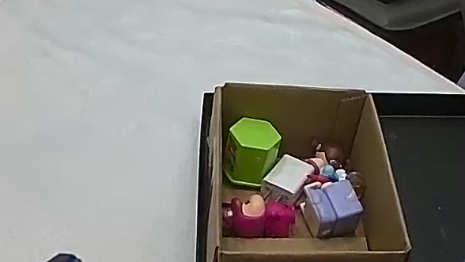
Nudge the pink toy a little rightward in the picture: are the lavender cube at (333, 210) and the pink toy then closer together or further apart? -> closer together
If x increases rightward in the image, is the image x of the pink toy minus the image x of the lavender cube at (333, 210) positive or negative? -> negative
